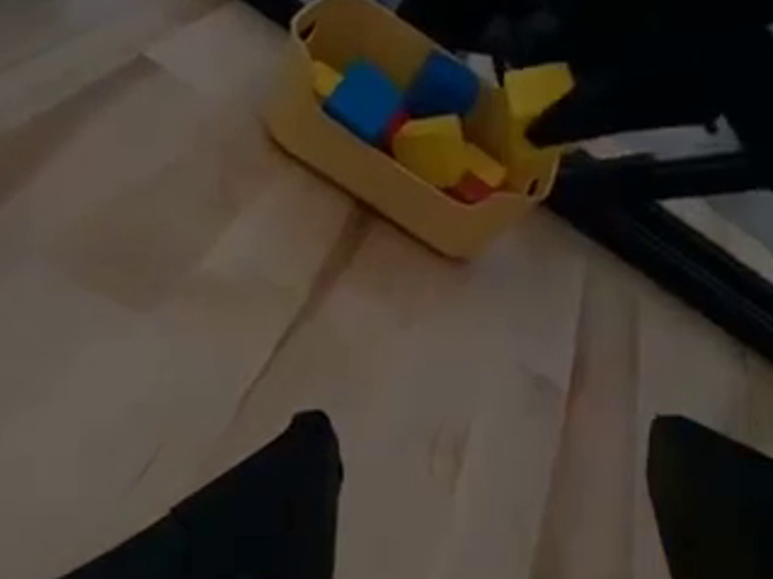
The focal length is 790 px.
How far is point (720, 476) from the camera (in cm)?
8.6
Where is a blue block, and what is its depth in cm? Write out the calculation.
Pixel: (444, 86)
Endpoints: (410, 84), (478, 84)
Apparent size = 478 - 410 = 68 px
Real size ~ 3.8 cm
Depth = focal length * real size / apparent size = 790 * 3.8 / 68 = 44.1 cm
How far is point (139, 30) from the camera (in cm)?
41.2
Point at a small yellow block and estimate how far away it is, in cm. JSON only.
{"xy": [325, 78], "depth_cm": 40.6}
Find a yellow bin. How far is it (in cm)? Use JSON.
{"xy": [347, 30], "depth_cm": 44.7}
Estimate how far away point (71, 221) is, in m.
0.306
